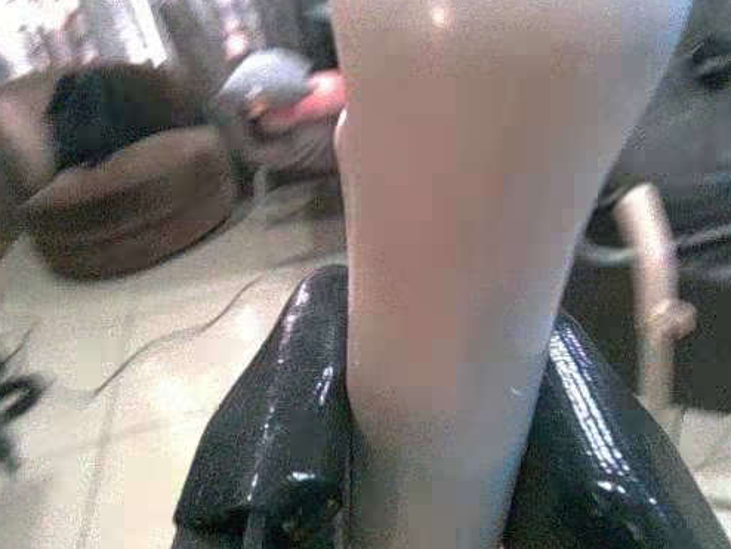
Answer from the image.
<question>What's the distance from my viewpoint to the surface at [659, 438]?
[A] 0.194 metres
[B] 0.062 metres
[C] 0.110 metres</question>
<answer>[B]</answer>
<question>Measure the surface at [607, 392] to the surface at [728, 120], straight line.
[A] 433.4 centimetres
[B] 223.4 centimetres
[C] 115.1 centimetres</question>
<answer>[C]</answer>
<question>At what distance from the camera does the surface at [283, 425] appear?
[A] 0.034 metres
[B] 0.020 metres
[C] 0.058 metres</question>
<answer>[C]</answer>
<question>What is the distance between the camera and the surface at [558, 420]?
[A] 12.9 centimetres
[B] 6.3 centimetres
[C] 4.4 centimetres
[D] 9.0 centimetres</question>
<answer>[B]</answer>
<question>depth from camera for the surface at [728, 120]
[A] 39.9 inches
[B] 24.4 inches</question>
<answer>[A]</answer>
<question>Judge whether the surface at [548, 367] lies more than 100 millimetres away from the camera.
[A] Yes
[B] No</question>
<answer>[B]</answer>
